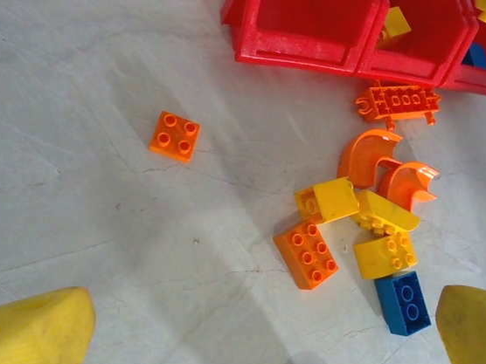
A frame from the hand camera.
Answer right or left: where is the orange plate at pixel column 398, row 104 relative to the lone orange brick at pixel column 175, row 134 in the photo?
Right.
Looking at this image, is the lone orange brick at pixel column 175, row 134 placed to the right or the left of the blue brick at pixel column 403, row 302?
Left.
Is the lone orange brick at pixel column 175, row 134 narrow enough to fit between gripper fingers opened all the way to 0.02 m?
No.
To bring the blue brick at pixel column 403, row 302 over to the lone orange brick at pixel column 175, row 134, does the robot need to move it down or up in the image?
Up.
